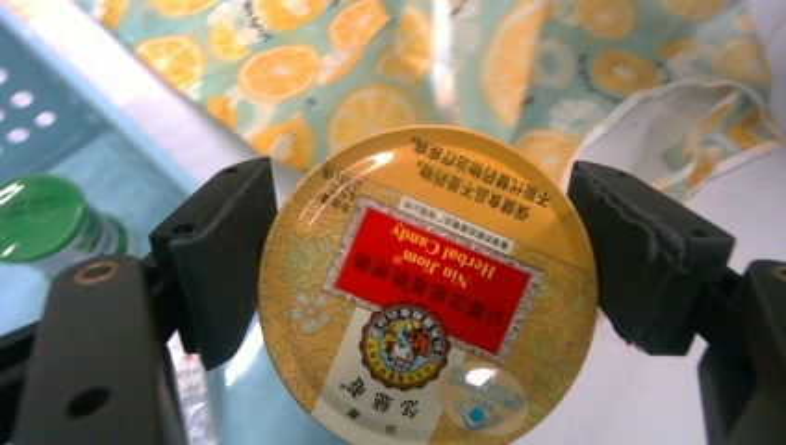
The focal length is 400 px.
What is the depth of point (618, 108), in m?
0.282
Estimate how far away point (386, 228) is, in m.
0.075
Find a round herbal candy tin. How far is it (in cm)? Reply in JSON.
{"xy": [429, 282], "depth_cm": 7.4}
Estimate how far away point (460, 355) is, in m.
0.074
